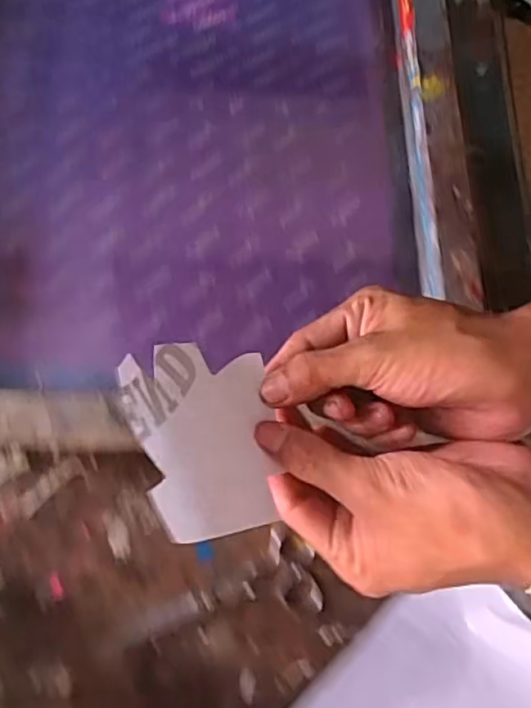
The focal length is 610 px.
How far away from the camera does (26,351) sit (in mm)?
428

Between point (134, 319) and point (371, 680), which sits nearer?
point (371, 680)

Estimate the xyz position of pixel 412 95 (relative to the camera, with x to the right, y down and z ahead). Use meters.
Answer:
(0.118, -0.210, 0.473)

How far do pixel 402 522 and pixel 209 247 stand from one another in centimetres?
26.0

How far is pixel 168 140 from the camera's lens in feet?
1.51

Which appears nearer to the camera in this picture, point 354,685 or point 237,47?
point 354,685

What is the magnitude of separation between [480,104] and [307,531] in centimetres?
40.4

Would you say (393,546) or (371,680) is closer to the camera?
(393,546)

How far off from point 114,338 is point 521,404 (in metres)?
0.27

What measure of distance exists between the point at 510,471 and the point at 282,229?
0.844 ft

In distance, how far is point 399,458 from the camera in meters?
0.28

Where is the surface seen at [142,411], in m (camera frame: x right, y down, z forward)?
(-0.052, 0.022, 0.255)

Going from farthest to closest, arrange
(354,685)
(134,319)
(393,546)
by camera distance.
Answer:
1. (134,319)
2. (354,685)
3. (393,546)

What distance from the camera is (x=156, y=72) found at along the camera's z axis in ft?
1.52

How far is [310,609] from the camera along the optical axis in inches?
17.46

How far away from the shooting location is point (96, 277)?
0.44 metres

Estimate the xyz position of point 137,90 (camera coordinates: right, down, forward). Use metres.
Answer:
(-0.104, -0.216, 0.458)

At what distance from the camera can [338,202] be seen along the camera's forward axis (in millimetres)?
489

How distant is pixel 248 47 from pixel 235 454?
0.36 metres

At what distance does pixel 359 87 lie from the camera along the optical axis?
1.653 ft

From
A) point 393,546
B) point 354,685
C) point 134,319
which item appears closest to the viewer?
point 393,546

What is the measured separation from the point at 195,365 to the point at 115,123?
0.26 m

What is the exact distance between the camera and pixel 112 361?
438 millimetres
